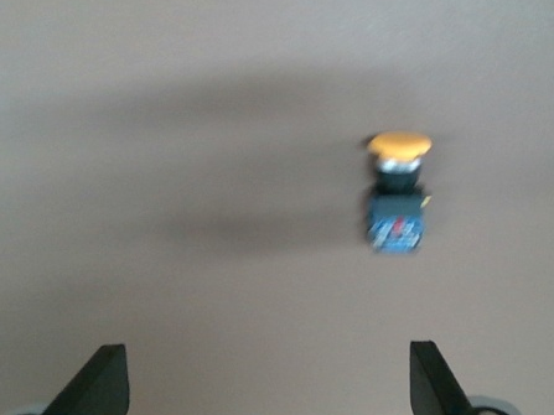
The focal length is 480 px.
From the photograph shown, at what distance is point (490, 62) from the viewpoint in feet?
1.02

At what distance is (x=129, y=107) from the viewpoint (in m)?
0.34

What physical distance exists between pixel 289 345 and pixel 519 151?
23.0cm

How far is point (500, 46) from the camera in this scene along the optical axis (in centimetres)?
30.9

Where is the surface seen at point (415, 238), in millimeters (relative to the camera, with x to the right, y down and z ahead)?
(97, 21, 332)

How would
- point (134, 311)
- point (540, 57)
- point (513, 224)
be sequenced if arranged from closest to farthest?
point (540, 57) → point (513, 224) → point (134, 311)

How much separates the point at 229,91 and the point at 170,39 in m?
0.05

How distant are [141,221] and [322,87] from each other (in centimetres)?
16.7

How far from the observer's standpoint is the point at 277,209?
35.7 centimetres

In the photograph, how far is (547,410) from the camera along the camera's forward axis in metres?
0.40

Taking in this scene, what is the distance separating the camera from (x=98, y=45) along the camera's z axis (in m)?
0.33

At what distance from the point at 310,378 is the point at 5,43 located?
13.37 inches

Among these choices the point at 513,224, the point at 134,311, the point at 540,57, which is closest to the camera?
the point at 540,57

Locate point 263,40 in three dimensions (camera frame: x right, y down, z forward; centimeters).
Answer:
(-0.9, -11.3, 31.9)

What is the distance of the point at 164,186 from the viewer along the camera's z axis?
0.36 metres

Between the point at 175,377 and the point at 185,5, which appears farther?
the point at 175,377

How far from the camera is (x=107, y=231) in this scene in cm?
37.2

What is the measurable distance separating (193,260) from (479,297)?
0.22 m

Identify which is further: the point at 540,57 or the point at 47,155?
the point at 47,155

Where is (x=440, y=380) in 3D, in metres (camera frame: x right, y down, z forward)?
(0.042, 0.045, 0.124)

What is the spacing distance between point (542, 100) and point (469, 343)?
0.641ft

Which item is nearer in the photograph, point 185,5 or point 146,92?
point 185,5

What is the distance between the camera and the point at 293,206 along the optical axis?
0.35 metres
